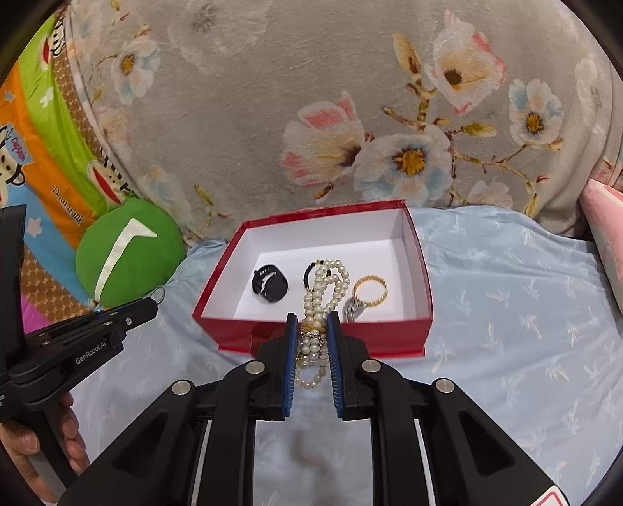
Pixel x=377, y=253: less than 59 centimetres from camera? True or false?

True

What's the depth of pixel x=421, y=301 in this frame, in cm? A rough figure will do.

Looks like 30 centimetres.

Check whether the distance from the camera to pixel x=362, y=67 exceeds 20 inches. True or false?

False

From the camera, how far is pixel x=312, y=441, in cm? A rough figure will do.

23 centimetres, roughly.

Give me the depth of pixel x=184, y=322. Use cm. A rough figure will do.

It's about 44 centimetres away.

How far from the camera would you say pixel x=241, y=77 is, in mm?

It's about 323 millimetres away.

